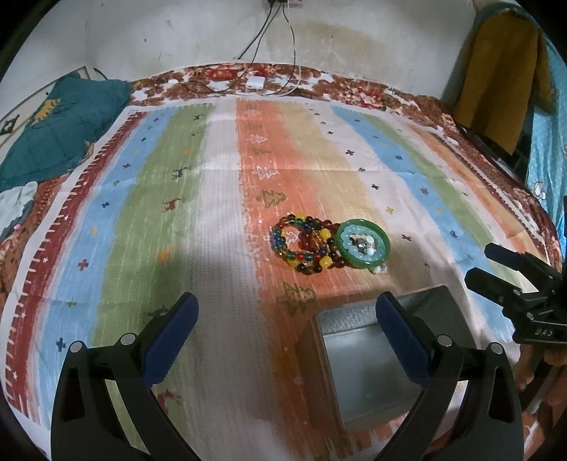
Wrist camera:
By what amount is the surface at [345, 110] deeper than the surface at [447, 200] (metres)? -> around 0.260 metres
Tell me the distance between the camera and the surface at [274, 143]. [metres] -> around 0.417 metres
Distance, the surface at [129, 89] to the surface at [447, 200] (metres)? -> around 1.118 metres
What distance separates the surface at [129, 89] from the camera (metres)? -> around 0.546 metres
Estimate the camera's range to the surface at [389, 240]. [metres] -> around 0.286 metres
